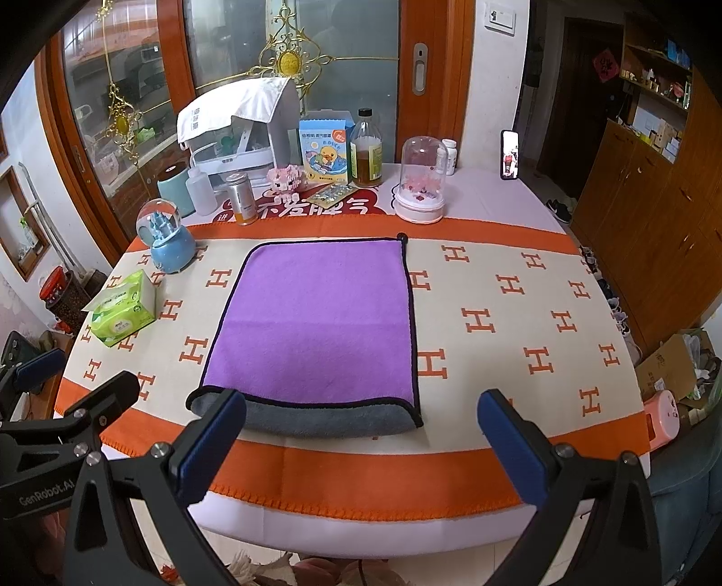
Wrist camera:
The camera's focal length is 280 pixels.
range offset the surface at x=422, y=260 behind the surface at x=167, y=422: 17.5 cm
the surface at x=558, y=401-the surface at x=225, y=410 closer to camera: the surface at x=225, y=410
real distance the surface at x=362, y=290 to the surface at x=167, y=422: 35.8 cm
